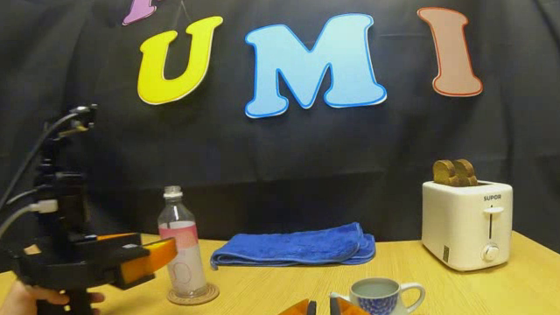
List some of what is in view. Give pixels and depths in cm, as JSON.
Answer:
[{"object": "bottle", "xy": [183, 252], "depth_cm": 38.3}, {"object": "white toaster", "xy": [469, 221], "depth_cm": 35.6}, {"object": "white teapot", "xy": [385, 298], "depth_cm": 24.3}]

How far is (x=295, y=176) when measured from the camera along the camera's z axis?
67.6 centimetres

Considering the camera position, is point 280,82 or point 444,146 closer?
point 444,146

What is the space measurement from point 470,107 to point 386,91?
0.744ft

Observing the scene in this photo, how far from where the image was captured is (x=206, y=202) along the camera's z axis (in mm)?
745

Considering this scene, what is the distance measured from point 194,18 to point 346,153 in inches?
27.51

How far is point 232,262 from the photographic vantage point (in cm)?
54.9

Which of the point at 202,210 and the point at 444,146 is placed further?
the point at 202,210

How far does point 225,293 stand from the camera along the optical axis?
0.41m

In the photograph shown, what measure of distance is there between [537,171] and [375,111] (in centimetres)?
46.8

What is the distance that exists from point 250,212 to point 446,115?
1.881 ft

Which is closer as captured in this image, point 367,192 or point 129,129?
point 367,192

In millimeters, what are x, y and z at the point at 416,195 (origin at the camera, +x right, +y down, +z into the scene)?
(322, 100, 600)

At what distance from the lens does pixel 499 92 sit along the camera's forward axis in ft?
1.82

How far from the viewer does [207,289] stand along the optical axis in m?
0.42

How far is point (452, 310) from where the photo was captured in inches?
10.28

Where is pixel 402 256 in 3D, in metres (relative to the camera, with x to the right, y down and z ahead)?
(0.249, 0.232, 0.503)

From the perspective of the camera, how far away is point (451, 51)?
590 mm
